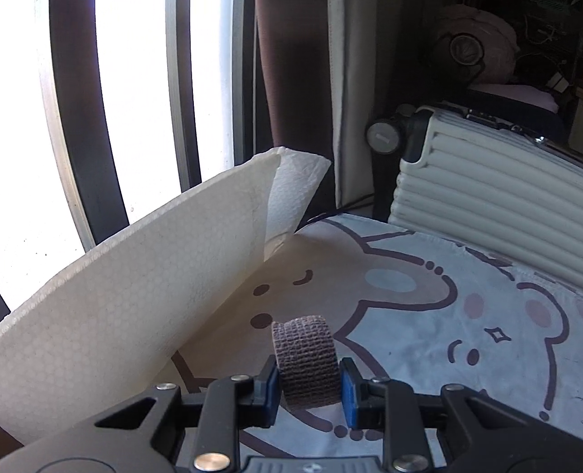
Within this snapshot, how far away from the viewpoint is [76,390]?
0.210 meters

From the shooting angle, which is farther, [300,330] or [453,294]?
[453,294]

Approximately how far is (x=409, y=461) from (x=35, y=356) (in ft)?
0.800

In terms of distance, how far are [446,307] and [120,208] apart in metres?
0.399

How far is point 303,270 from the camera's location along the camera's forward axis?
17.40 inches

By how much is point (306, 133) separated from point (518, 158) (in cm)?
30.4

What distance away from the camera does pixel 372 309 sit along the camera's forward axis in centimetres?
37.9

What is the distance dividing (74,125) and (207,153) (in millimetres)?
257

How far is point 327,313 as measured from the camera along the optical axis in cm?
37.7

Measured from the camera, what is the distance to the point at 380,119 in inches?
18.16

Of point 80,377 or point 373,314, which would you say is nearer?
point 80,377

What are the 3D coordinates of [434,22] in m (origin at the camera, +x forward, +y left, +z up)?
(0.590, -0.300, 0.491)

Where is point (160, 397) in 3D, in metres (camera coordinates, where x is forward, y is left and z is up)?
(0.082, 0.038, -0.044)

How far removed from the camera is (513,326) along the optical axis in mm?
348

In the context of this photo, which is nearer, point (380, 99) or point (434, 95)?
point (380, 99)

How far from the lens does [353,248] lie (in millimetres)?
475

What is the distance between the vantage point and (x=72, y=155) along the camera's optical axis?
0.268 metres

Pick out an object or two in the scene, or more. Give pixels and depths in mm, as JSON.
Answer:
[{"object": "brown bandage roll", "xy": [307, 365], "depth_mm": 127}]
